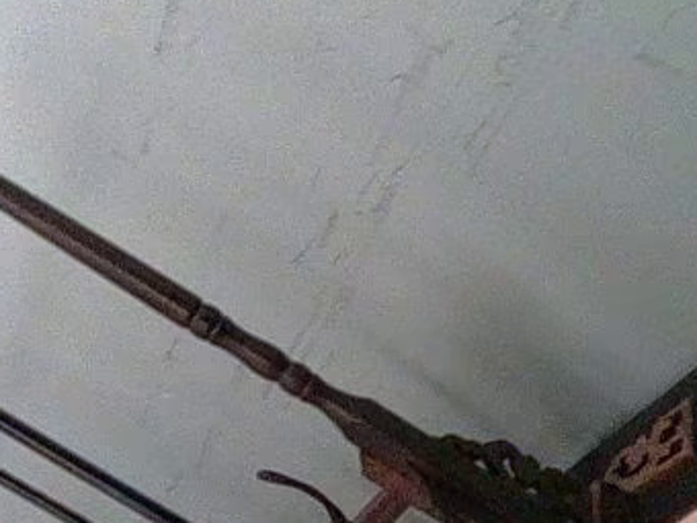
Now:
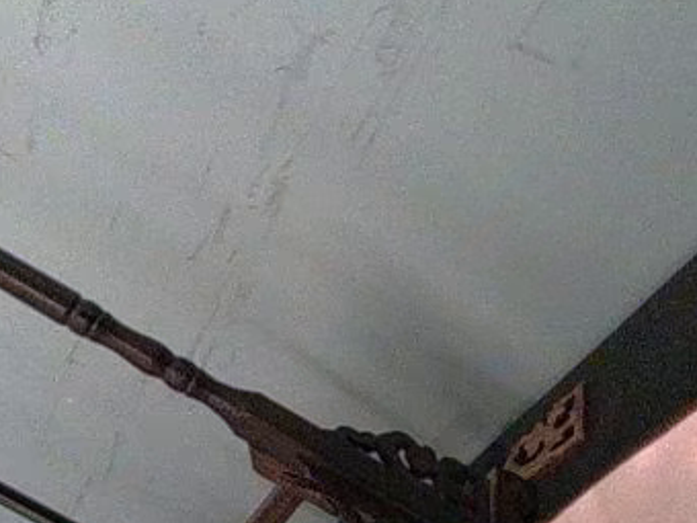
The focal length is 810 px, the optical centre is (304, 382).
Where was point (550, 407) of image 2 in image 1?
[655, 419]
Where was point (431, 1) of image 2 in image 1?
[555, 12]
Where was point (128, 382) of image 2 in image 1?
[225, 380]
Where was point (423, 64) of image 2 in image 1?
[543, 75]
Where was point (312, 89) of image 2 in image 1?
[428, 98]
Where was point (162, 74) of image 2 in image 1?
[279, 82]
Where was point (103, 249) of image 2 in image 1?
[210, 250]
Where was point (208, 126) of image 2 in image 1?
[321, 133]
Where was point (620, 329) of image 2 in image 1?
out of view
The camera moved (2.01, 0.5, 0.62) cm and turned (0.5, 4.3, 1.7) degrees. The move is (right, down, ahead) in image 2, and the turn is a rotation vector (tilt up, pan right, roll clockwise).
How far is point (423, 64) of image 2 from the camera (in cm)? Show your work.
Same point in image 1: (543, 75)
Lens distortion: small
Without the rotation = (543, 75) rotated by (-0.5, -4.3, -1.7) degrees = (469, 83)
Parallax in x = 469 − 423 = 46 px
Pixels from centre = 469 − 304 = 165 px
Depth = (focal length × move right − pixels from centre × move ahead) ÷ parallax = (810 × 2.01 − 165 × 0.62) ÷ 46 = (1628.1 − 102.3) ÷ 46 = 1525.8 ÷ 46 = 33.2 cm
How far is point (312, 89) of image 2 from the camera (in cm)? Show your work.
Same point in image 1: (428, 98)
Lens distortion: small
Without the rotation = (428, 98) rotated by (-0.5, -4.3, -1.7) degrees = (358, 106)
Parallax in x = 358 − 312 = 46 px
Pixels from centre = 358 − 304 = 54 px
Depth = (focal length × move right − pixels from centre × move ahead) ÷ parallax = (810 × 2.01 − 54 × 0.62) ÷ 46 = (1628.1 − 33.48) ÷ 46 = 1594.62 ÷ 46 = 34.7 cm
